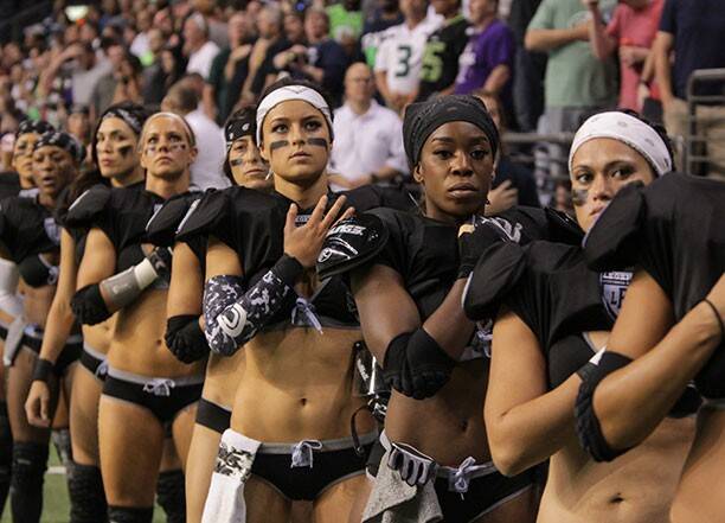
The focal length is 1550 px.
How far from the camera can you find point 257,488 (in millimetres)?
4754

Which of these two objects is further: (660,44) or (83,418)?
(660,44)

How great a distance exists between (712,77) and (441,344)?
4.85 meters

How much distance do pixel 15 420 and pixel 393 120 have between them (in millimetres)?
3909

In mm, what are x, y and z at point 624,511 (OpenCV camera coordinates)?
(556, 530, 3279)

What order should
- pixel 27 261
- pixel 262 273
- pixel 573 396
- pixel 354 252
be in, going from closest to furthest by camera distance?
pixel 573 396 → pixel 354 252 → pixel 262 273 → pixel 27 261

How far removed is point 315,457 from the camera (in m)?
4.74

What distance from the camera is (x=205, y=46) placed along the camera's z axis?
1476 centimetres

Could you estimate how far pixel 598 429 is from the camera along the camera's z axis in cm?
283

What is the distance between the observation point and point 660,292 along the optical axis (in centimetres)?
287

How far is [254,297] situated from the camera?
4.60 metres

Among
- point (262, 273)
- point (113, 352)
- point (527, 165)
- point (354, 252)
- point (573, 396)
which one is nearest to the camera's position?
point (573, 396)

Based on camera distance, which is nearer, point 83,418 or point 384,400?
point 384,400

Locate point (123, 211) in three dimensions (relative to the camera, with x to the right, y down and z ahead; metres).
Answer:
(-0.97, -0.20, 6.29)

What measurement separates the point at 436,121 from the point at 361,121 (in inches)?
248

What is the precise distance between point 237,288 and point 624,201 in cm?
211

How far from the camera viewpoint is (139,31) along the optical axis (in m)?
19.4

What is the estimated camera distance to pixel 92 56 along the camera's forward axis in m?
17.1

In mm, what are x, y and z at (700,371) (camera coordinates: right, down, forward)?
(607, 198, 2775)

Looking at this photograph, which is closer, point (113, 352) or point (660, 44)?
point (113, 352)

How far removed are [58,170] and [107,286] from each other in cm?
189

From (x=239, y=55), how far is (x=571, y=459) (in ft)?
34.4

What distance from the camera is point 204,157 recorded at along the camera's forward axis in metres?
6.80
